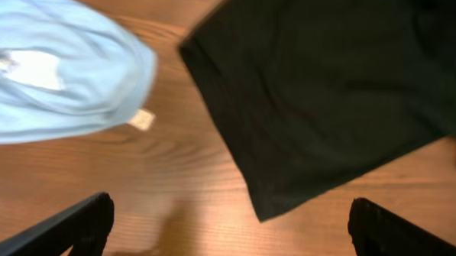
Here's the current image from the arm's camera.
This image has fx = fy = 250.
What is the current distance between the fingertips and the light blue garment at 43,26? Answer in a sentence.
Answer: The light blue garment at 43,26 lies roughly 35.6 centimeters from the fingertips.
